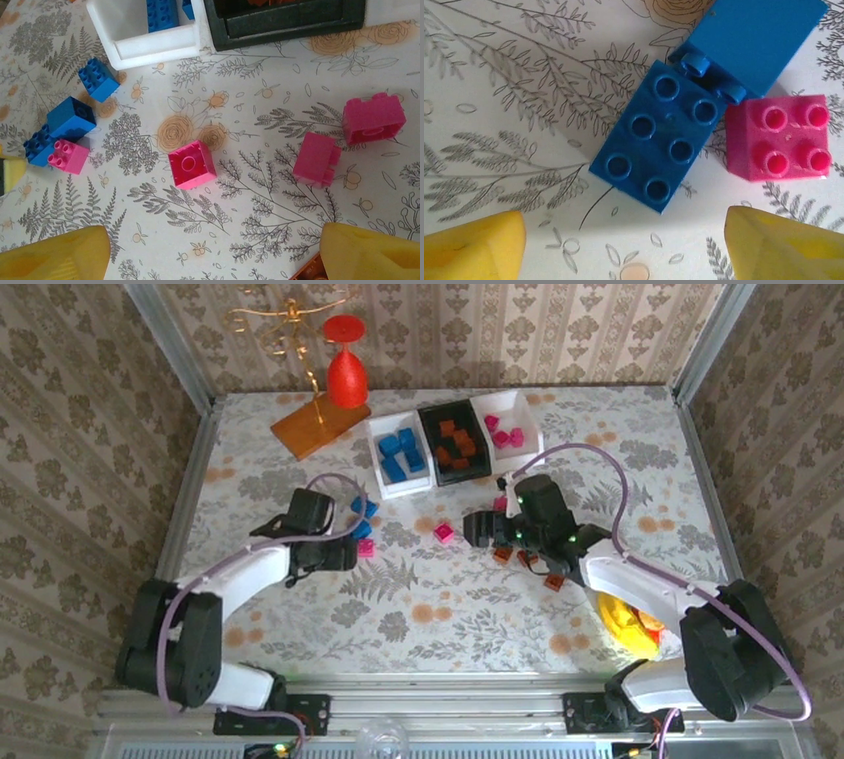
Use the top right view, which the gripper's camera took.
alignment offset from the gripper's centerline to the blue brick at pixel <657, 136>: Right: 12 millimeters and up: 22 millimeters
alignment offset from the gripper's centerline to the pink brick at pixel <777, 139>: Right: 57 millimeters and up: 19 millimeters
forward reach from the jaw tips to the blue brick at pixel <657, 136>: 19 millimeters
the pink brick at pixel <777, 139> approach depth from the gripper tips: 22 millimeters
